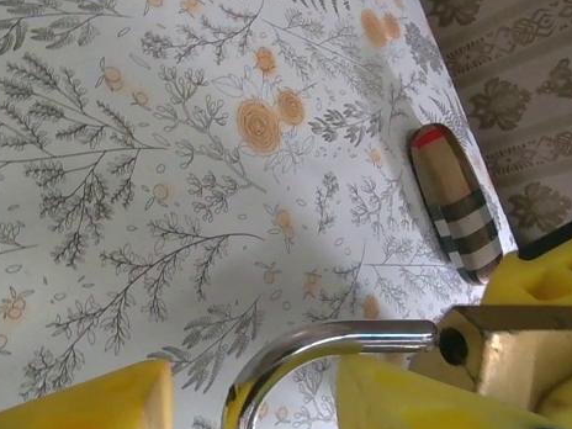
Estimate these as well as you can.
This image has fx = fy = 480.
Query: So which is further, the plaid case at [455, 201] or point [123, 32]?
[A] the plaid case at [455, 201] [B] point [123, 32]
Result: A
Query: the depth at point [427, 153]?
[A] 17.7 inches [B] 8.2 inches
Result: A
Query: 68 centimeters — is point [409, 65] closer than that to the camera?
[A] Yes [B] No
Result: A
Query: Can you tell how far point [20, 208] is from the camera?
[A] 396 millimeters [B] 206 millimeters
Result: B
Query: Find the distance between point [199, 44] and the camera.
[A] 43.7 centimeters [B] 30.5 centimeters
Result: B
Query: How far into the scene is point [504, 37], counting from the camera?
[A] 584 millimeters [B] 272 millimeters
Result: A
